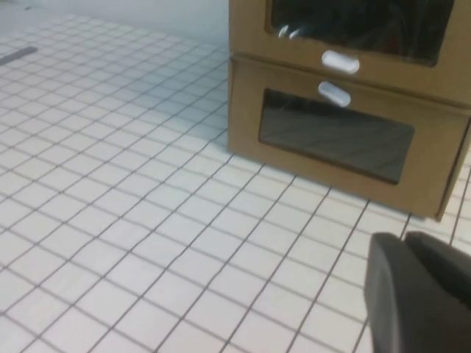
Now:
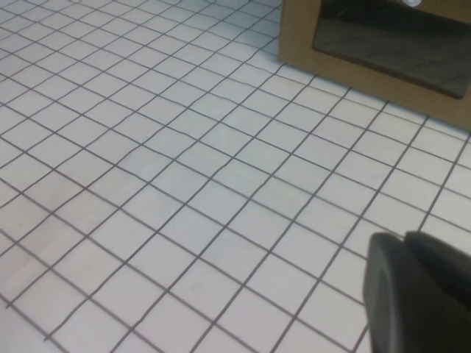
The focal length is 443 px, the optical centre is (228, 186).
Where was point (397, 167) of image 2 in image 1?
[345, 250]
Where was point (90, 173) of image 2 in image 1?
[43, 271]
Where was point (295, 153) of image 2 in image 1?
[248, 239]
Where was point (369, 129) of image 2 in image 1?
[316, 213]
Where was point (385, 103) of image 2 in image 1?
[329, 189]
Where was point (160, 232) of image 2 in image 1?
[114, 328]
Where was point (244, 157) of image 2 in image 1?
[199, 246]
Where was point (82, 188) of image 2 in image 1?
[33, 286]
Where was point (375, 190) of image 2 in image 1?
[326, 274]
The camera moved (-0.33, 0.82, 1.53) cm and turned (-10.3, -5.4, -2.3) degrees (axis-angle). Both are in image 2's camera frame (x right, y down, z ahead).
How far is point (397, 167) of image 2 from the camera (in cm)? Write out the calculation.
Same point in image 1: (345, 250)
Lens distortion: small
With the camera's turn undone = (345, 250) rotated by (10.3, 5.4, 2.3) degrees = (388, 176)
Parallax in x = 388 - 397 = -9 px, too small to triangulate
Estimated depth ≈ 45.2 cm
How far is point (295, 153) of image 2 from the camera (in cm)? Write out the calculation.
Same point in image 1: (248, 239)
Lens distortion: small
With the camera's turn undone = (248, 239) rotated by (10.3, 5.4, 2.3) degrees = (289, 161)
Parallax in y = 161 - 153 = 8 px, too small to triangulate
Estimated depth ≈ 47.1 cm
